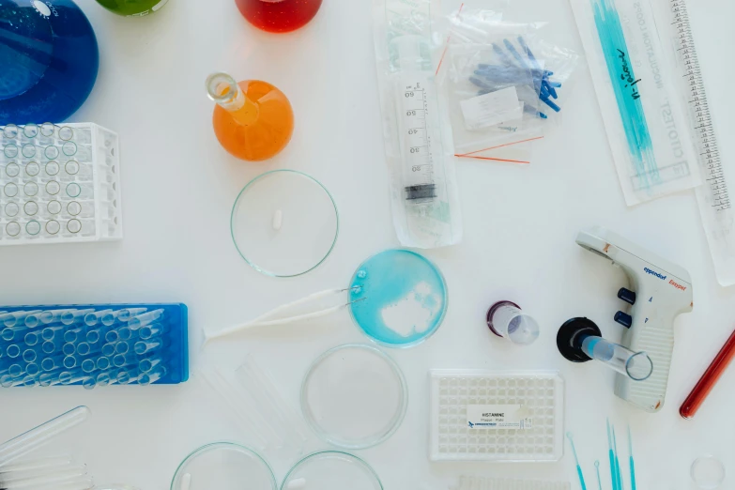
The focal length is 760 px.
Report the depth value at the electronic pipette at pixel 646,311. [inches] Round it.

27 inches.

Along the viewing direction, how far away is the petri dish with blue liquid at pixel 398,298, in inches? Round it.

28 inches.

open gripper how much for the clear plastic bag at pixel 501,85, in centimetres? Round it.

12 centimetres.

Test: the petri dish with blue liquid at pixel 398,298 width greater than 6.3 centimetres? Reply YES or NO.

YES.

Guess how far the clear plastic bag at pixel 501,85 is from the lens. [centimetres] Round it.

70 centimetres.

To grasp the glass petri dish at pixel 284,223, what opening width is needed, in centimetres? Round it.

10 centimetres.

